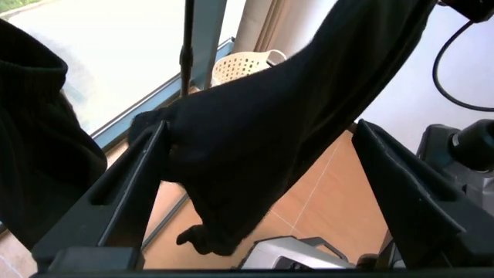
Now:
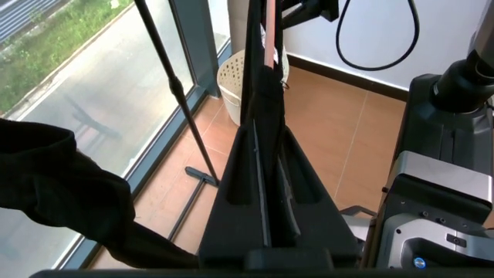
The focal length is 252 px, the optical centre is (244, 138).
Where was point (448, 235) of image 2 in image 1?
out of view
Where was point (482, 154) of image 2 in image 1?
[489, 215]
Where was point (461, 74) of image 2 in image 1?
[488, 132]
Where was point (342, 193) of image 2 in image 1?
[305, 221]
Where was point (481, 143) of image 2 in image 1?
[489, 204]
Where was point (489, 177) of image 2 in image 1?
out of view
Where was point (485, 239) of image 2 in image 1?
out of view
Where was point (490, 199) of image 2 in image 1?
out of view
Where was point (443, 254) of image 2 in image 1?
out of view
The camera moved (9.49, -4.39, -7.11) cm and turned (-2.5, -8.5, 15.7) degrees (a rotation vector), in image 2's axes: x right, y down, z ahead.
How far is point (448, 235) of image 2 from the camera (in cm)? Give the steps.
Match in image 1: out of view, so can't triangulate
Estimated depth ≈ 40.5 cm
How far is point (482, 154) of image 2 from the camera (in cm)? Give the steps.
Match in image 1: (489, 215)
Lens distortion: small
With the camera's turn undone = (489, 215) rotated by (2.5, 8.5, -15.7) degrees = (586, 130)
Disparity in x = 586 - 482 = 104 px
Pixels from centre = 586 - 244 = 342 px
Depth = (focal length · move right - pixels from centre · move ahead) / disparity = (252 · 9.49 - 342 · (-7.11)) / 104 = (2391.48 - (-2431.62)) / 104 = 4823.1 / 104 = 46.4 cm
